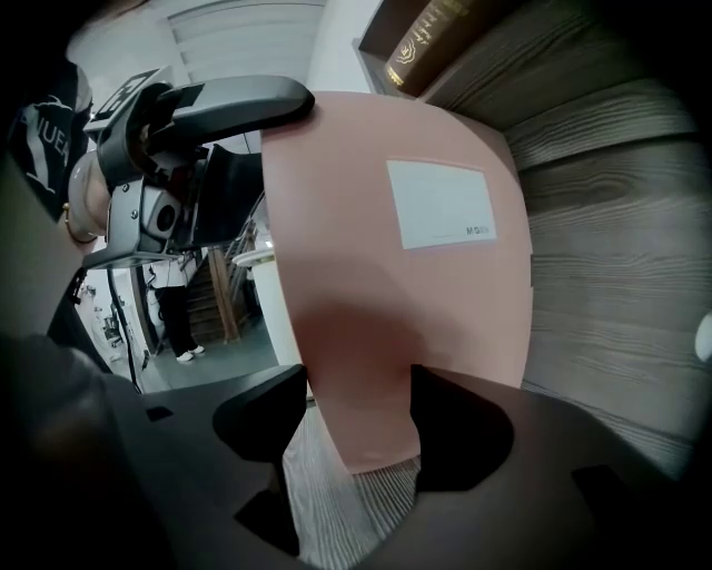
What's the distance from my viewpoint to point (x=227, y=292)? Answer: 176.0 cm
Give an estimate of the distance between point (x=373, y=406) and point (x=318, y=307). Answer: 7.0 cm
What's the range from the camera to point (x=413, y=349)? Answer: 9.5 cm
Need the closer of point (x=477, y=363) and point (x=306, y=340) to the camera. Answer: point (x=306, y=340)
How far away does point (x=318, y=307) sit from the point where this was shot? Answer: 8.5 cm
What's the distance from my viewpoint to point (x=318, y=346)? Answer: 8.6 cm
What's the camera depth reading for point (x=373, y=406)? Answer: 9.0 cm
